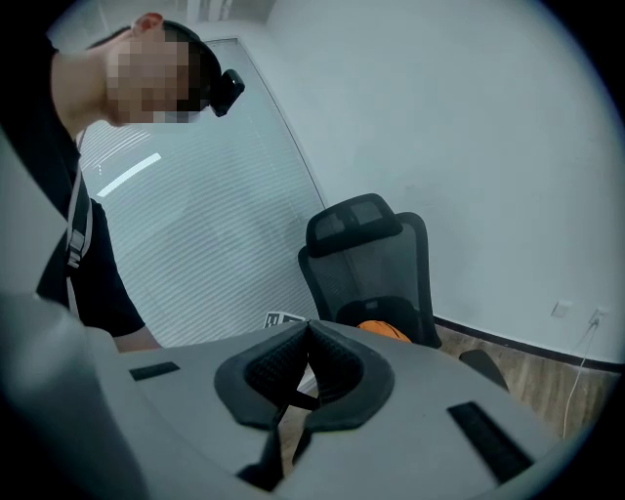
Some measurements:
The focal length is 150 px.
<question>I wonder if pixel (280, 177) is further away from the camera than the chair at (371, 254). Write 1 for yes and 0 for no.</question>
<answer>1</answer>
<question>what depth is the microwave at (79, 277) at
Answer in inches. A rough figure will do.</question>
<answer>not found</answer>
